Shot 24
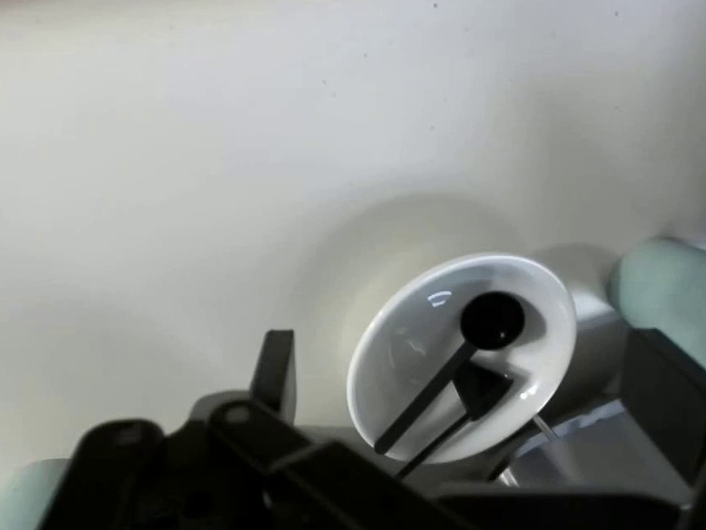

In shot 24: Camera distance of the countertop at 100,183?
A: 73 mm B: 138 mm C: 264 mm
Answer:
C
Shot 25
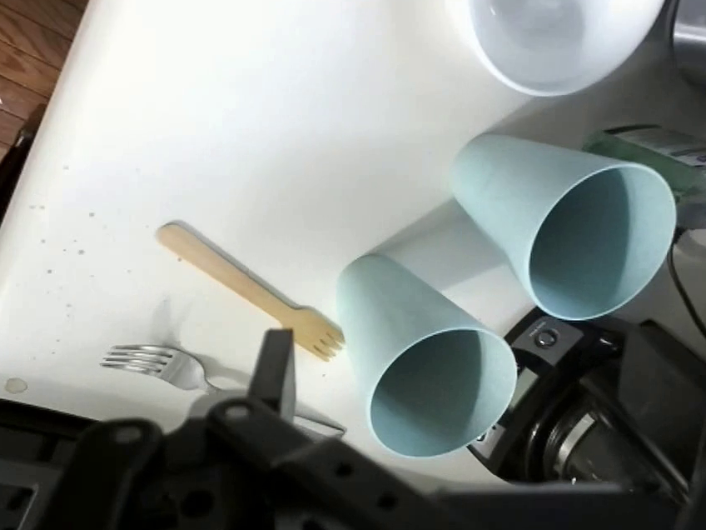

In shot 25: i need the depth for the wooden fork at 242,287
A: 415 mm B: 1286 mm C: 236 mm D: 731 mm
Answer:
A
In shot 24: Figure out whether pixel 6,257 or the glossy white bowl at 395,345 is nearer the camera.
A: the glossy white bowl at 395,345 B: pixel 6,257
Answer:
B
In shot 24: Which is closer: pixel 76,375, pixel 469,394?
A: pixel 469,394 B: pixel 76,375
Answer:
B
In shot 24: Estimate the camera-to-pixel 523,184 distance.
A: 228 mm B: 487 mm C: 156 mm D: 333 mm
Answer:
D
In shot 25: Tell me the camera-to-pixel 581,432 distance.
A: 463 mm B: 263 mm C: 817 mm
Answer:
A
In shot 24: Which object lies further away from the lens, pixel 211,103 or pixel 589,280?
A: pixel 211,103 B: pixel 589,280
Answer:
B
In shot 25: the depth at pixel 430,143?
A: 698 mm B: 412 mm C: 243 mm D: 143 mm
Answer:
B
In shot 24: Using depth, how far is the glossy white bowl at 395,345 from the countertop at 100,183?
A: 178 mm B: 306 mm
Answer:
A
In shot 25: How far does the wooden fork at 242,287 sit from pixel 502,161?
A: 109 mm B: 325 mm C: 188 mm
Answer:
C
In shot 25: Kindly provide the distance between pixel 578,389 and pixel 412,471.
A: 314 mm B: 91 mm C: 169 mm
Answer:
C
